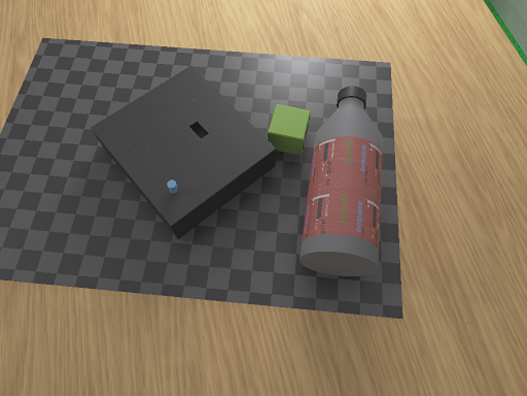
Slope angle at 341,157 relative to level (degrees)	17
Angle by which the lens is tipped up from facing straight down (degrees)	26
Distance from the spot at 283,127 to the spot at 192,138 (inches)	4
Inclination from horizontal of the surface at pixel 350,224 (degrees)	5
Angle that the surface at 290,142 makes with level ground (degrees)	89
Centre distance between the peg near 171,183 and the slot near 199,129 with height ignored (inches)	3
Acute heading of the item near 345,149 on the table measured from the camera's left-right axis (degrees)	81
